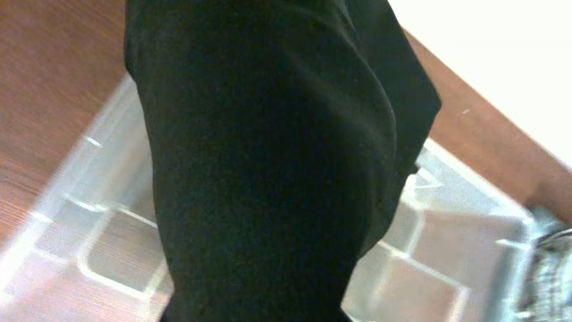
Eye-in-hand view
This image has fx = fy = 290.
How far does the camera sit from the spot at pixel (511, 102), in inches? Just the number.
18.3

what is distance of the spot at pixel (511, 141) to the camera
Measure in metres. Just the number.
0.490

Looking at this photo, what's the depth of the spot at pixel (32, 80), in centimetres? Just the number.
27.6

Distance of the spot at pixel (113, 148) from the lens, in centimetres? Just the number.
29.6

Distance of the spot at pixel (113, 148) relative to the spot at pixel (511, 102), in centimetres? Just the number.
57.3

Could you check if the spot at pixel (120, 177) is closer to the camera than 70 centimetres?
Yes.

